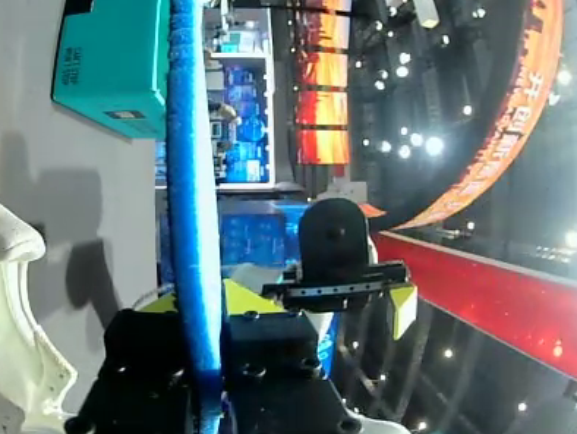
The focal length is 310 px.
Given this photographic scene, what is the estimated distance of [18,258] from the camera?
0.374ft

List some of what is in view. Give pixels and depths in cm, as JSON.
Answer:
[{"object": "insole", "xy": [183, 156], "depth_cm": 6.0}]

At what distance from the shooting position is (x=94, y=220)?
44.4 centimetres

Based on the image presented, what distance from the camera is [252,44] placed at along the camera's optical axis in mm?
5390

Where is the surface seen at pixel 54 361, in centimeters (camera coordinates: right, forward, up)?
(-14.6, 14.7, -10.6)

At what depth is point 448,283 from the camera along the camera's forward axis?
384.0cm

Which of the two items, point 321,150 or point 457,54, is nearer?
point 457,54

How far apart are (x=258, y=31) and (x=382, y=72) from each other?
260.9cm

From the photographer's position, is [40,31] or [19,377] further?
[40,31]

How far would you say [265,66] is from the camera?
5568mm

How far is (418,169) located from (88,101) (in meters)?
5.299

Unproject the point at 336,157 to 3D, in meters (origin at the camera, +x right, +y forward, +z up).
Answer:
(0.997, 6.269, 1.187)

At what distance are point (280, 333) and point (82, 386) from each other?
0.476 meters

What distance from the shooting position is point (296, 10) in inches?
209.99

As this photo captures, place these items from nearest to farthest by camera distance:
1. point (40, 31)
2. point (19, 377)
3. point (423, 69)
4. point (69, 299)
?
point (19, 377)
point (40, 31)
point (69, 299)
point (423, 69)

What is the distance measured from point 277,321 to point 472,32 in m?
4.939

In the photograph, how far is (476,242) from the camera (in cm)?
394.4

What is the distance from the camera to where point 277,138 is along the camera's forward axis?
6015 mm
